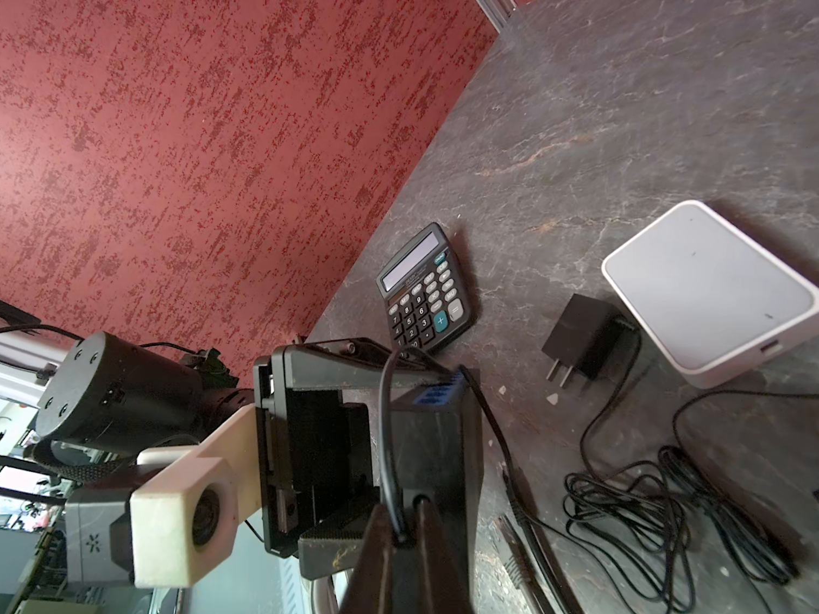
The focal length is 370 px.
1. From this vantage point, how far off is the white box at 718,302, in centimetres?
20.8 cm
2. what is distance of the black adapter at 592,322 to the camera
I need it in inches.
10.1 in
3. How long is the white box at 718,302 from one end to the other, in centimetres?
10.4 cm
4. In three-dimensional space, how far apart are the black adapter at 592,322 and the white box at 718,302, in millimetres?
69 mm
